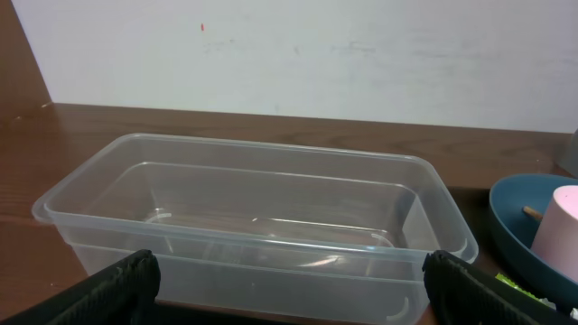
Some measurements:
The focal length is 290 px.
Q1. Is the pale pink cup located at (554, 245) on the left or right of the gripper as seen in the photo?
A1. right

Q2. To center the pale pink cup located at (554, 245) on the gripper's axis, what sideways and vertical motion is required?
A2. right by 23 cm / down by 11 cm

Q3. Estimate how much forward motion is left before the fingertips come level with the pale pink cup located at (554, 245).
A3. around 13 cm

